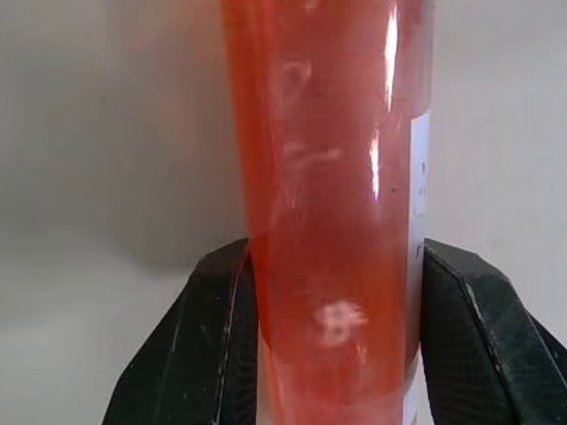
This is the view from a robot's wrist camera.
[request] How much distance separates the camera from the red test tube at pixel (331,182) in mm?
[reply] 80 millimetres
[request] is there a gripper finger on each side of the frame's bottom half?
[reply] Yes, there's one on the left and one on the right.
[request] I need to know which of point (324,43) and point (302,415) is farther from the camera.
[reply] point (302,415)
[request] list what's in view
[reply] A shiny red tube-like object with a white label, two dark gripper fingers and a plain pale surface behind.
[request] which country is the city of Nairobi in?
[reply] Nairobi is in Kenya.
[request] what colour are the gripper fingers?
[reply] Black or dark grey
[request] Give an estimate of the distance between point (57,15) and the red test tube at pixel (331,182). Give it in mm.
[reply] 48 millimetres
